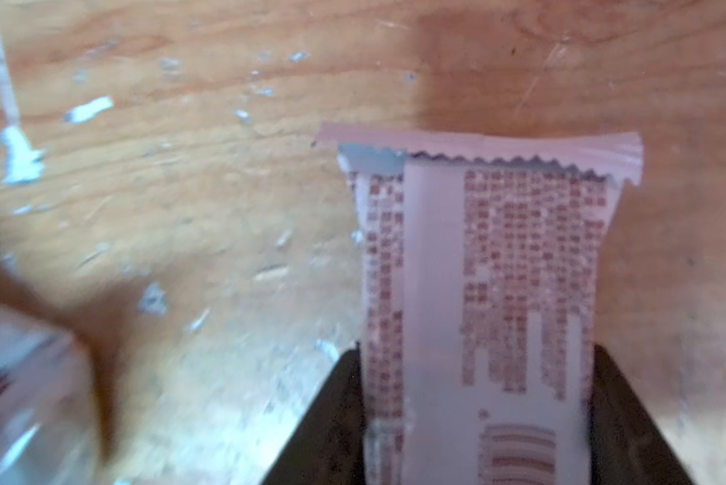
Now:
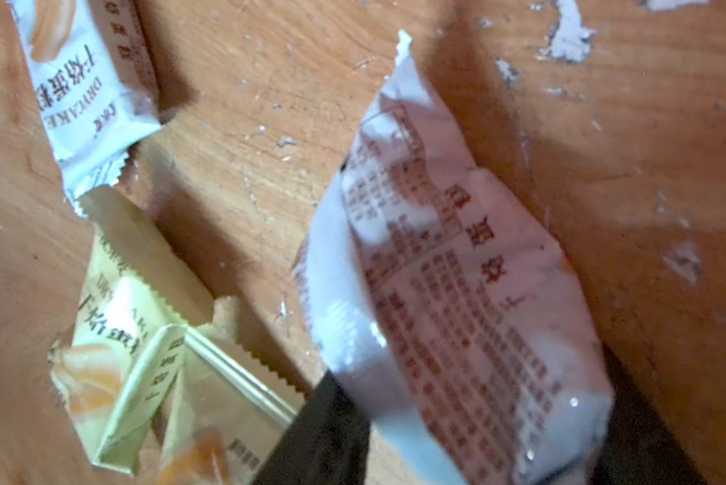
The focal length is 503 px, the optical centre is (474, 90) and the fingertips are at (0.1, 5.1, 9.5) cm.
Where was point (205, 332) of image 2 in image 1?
out of view
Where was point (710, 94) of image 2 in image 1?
[133, 170]
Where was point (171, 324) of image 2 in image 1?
out of view
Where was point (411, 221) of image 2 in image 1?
out of view
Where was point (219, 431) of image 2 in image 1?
out of view
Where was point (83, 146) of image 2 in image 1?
out of view
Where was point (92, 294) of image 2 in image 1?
out of view
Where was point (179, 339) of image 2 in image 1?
out of view
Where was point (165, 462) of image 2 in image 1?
out of view
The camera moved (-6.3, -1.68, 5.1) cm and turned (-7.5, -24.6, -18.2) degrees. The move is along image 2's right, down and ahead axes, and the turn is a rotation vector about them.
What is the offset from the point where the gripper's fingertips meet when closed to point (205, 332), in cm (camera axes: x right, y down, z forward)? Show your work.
Same point in image 1: out of view, so can't triangulate
Depth ≈ 13.4 cm
Right of the camera ≈ -7.2 cm
Down from the camera ≈ 6.0 cm
From the fingertips = (right, down, depth) - fingertips = (-7.2, 6.0, 13.4) - (0.1, 5.1, 9.5) = (-7.3, 0.9, 3.9) cm
Would the fingertips close on that exact spot? no
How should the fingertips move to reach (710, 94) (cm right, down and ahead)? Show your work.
Same point in image 1: (133, 170)
Lens distortion: small
Without the rotation = (133, 170) rotated by (7.5, 24.6, 18.2) degrees = (390, 35)
Parallax in x = 390 - 710 = -320 px
Pixels from centre = 390 - 474 = -84 px
Depth = (focal length * move right - pixels from centre * move ahead) / parallax = (503 * (-6.3) - (-84) * 5.1) / (-320) = (-3168.9 - (-428.4)) / (-320) = -2740.5 / (-320) = 8.6 cm
Right of the camera = (x - centre x) * depth / focal length = (710 - 474) * 8.6 / 503 = 4.0 cm
Down from the camera = (y - centre y) * depth / focal length = (94 - 90) * 8.6 / 503 = 0.1 cm
From the fingertips = (right, down, depth) - fingertips = (4.0, 0.1, 8.6) - (0.1, 5.1, 9.5) = (3.9, -5.0, -0.9) cm
Would the fingertips close on that exact spot? no
